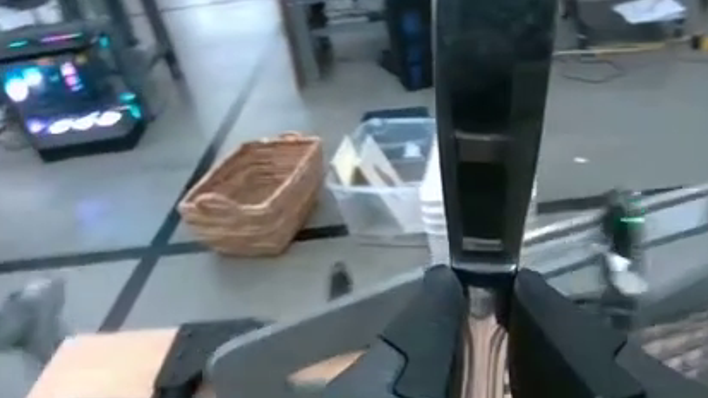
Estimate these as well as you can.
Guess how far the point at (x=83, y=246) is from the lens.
Around 2.157 metres
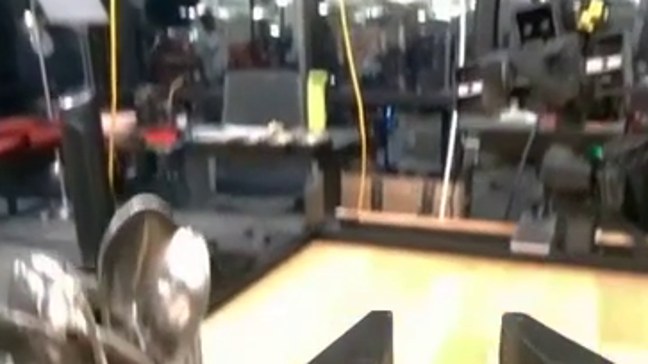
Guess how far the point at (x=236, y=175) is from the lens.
Around 3.477 metres
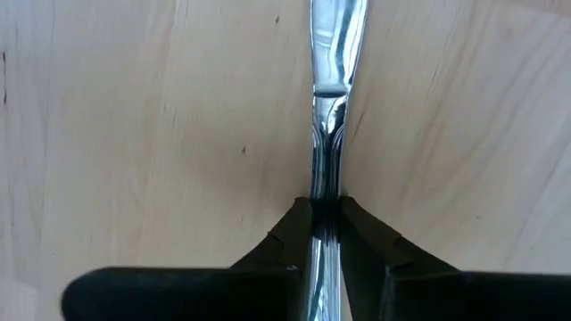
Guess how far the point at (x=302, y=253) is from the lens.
Around 0.066 metres
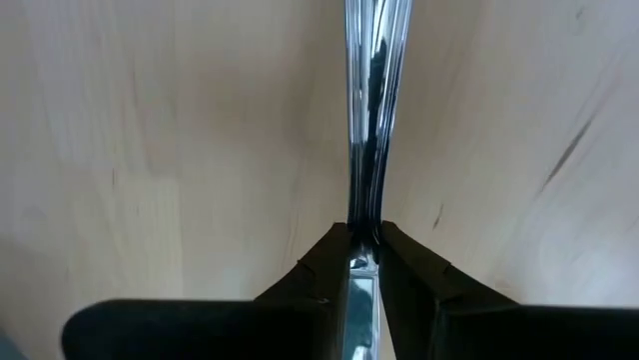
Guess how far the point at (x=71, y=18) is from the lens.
Around 0.102 metres
